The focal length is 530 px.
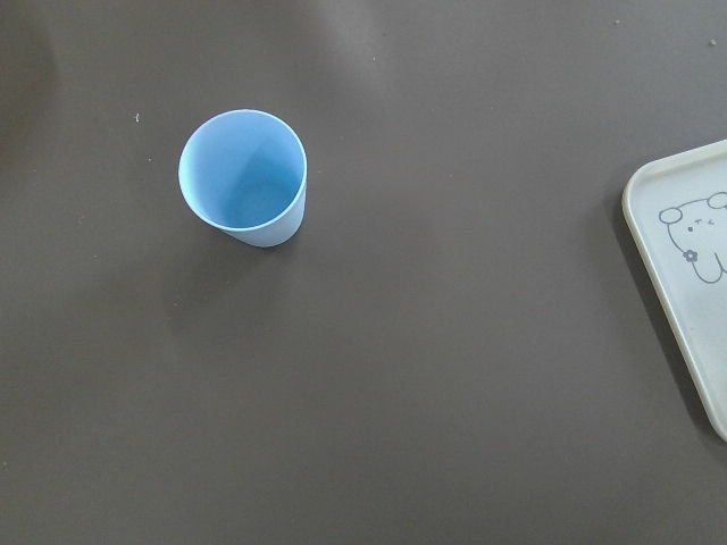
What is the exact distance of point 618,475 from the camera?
0.365 metres

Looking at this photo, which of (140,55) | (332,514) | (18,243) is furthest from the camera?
(140,55)

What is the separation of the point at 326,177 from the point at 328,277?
3.07 inches

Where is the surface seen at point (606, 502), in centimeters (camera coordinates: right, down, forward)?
(16.6, 15.6, 36.1)

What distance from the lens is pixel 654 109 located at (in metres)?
0.418

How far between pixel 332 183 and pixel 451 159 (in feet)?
0.308

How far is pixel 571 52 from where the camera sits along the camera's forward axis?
0.427 m

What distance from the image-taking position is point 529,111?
1.365 feet

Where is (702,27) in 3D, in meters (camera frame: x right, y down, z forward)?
(0.280, -0.205, 0.433)

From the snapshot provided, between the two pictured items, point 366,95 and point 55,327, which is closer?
point 55,327

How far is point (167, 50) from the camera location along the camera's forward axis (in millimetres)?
422

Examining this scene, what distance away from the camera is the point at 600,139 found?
0.413 metres

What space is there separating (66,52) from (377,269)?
30.4 cm

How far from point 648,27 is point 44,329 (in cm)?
52.5

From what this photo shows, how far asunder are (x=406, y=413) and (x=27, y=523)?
0.871 feet

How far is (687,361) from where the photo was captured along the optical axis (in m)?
0.372

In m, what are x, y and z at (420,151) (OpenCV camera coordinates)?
(0.044, -0.096, 0.408)

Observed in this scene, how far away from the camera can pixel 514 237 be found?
396mm

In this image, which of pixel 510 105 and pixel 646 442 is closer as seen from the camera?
pixel 646 442

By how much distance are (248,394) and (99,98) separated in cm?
25.9

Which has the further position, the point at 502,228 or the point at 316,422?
the point at 502,228

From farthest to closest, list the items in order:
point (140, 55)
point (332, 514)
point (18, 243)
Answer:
point (140, 55), point (18, 243), point (332, 514)

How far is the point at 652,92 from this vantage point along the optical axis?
421 millimetres
